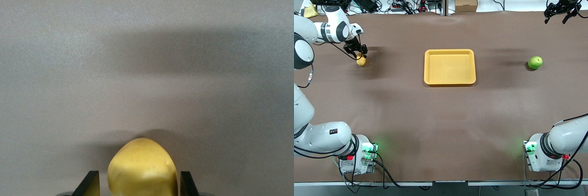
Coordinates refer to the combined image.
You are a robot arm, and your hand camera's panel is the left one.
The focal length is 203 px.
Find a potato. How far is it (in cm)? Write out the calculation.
Pixel: (143, 189)
Opposite edges: (109, 188), (178, 185)
Size in pixels = √((178 - 109)² + (188 - 185)²) = 69 px
Real size ≈ 4.8 cm
Depth = focal length × real size / size in pixels = 203 × 4.8 / 69 = 14.1 cm
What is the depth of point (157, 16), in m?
0.134
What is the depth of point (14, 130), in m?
0.163
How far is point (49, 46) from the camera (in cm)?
14.4
